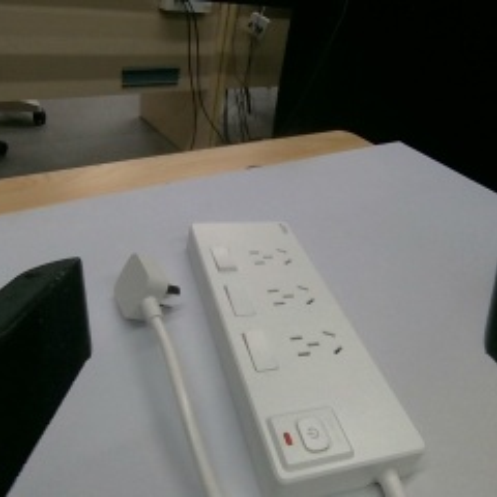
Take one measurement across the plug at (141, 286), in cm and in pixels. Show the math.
True span ≈ 3.9 cm
Opposite edges: (118, 307), (160, 270)
Span in the image = sqrt((160 - 118)^2 + (307 - 270)^2) = 56 px
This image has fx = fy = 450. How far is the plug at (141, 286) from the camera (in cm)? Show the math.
Depth = focal length * true span / span in the image = 450 * 3.9 / 56 = 31.3 cm
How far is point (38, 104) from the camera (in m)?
1.98
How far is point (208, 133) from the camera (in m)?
1.77
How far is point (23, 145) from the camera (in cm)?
179.4
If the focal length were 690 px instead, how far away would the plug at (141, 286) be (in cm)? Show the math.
Depth = focal length * true span / span in the image = 690 * 3.9 / 56 = 48.1 cm
